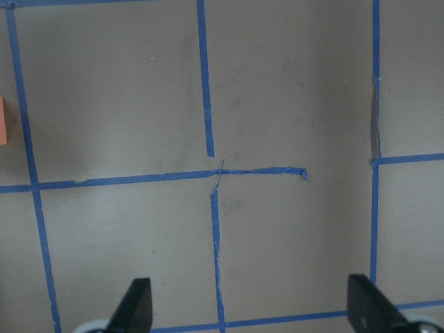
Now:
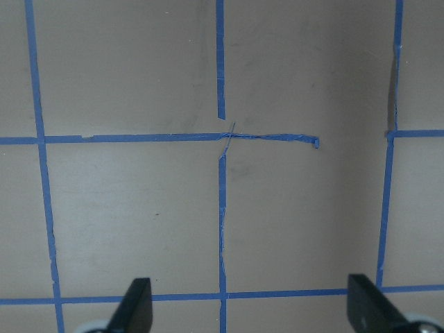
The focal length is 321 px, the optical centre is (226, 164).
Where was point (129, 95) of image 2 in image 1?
[119, 139]
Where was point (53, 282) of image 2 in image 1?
[55, 323]
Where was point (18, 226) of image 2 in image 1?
[17, 271]
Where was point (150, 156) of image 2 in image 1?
[143, 196]
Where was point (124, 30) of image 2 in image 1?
[111, 77]
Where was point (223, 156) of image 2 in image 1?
[215, 192]
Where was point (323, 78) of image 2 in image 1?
[307, 113]
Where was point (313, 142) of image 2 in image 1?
[301, 174]
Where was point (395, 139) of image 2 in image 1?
[380, 166]
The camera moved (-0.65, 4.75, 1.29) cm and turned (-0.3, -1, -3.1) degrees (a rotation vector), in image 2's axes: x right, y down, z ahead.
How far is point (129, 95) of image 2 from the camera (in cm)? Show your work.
Same point in image 1: (119, 139)
Lens distortion: small
With the camera's turn undone = (119, 139) rotated by (0.3, 1, 3.1) degrees = (127, 132)
Parallax in y = 132 - 95 = 37 px
Pixels from centre = 132 - 164 = -32 px
Depth = (focal length * move down - pixels from centre * move ahead) / parallax = (321 * 4.75 - (-32) * 1.29) / 37 = (1524.75 - (-41.28)) / 37 = 1566.03 / 37 = 42.3 cm
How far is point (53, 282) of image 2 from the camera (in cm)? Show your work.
Same point in image 1: (55, 323)
Lens distortion: small
With the camera's turn undone = (55, 323) rotated by (0.3, 1, 3.1) degrees = (54, 310)
Parallax in y = 310 - 282 = 28 px
Pixels from centre = 310 - 164 = 146 px
Depth = (focal length * move down - pixels from centre * move ahead) / parallax = (321 * 4.75 - 146 * 1.29) / 28 = (1524.75 - 188.34) / 28 = 1336.41 / 28 = 47.7 cm
